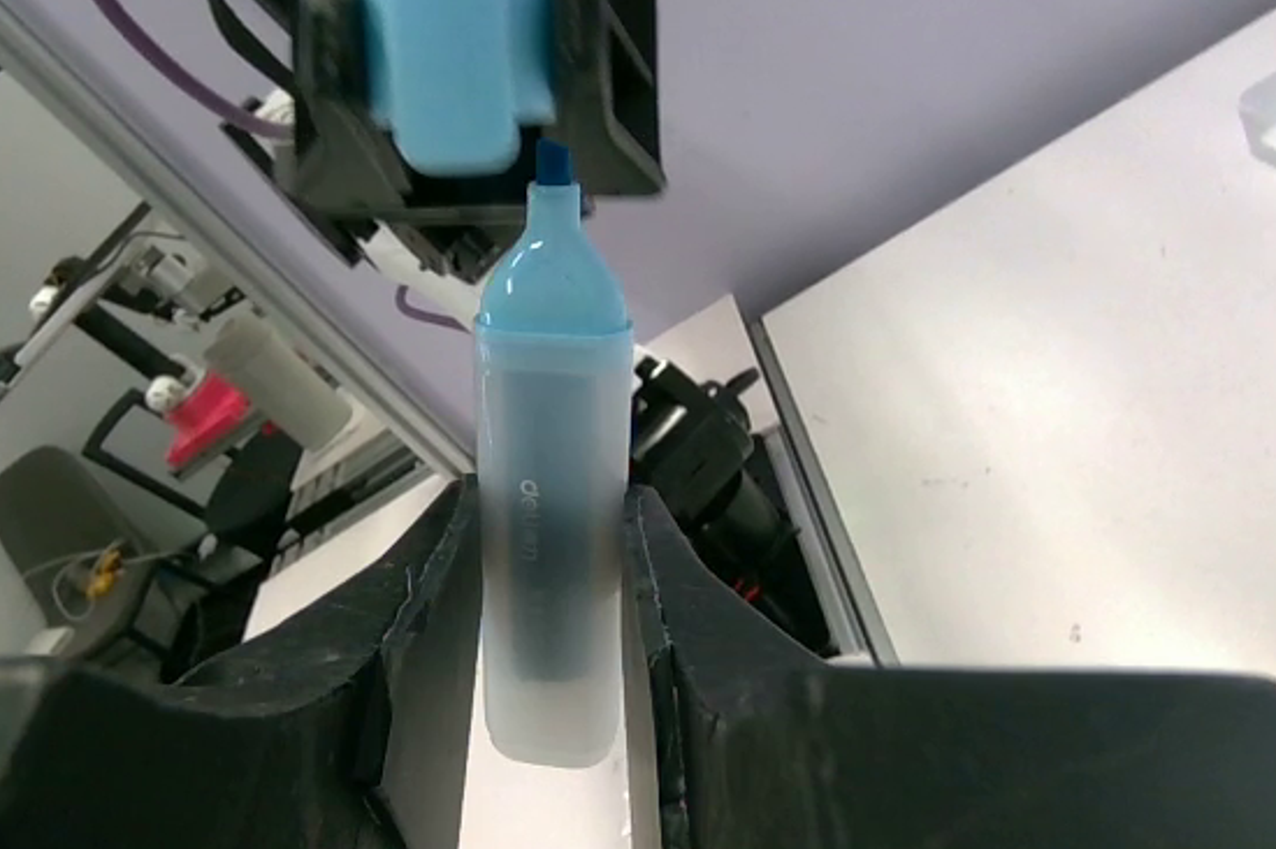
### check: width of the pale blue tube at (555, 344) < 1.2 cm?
Nope

